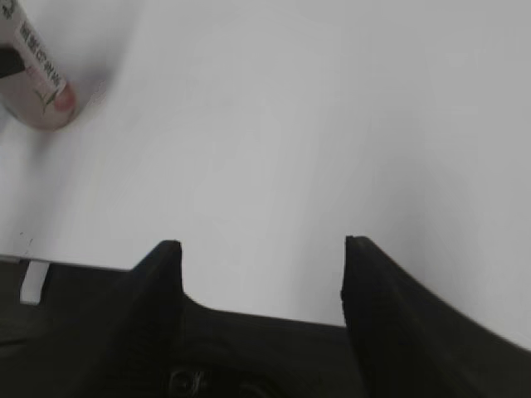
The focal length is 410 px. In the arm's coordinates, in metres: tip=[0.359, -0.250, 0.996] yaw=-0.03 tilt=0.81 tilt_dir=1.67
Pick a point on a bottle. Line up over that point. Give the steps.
Bottle: pixel (37, 94)
Spot straight below the gripper: (296, 315)
Gap right in the image ≈ -0.232 m
Gap up in the image ≈ 0.201 m
Image right, in the arm's axes = (cos(yaw), sin(yaw)) = (cos(-0.03), sin(-0.03)) = (1.000, -0.030)
Image up, in the arm's axes = (-sin(yaw), cos(yaw)) = (0.030, 1.000)
Move = gap right · image right + gap up · image up = -0.232 · (1.000, -0.030) + 0.201 · (0.030, 1.000) = (-0.226, 0.208) m
Target = tip + move = (0.359, -0.250) + (-0.226, 0.208) = (0.133, -0.042) m
Distance to move = √((-0.226)² + 0.208²) = 0.307 m
Lined up to begin with (within 0.02 m)? 0.307 ≥ 0.02, so no
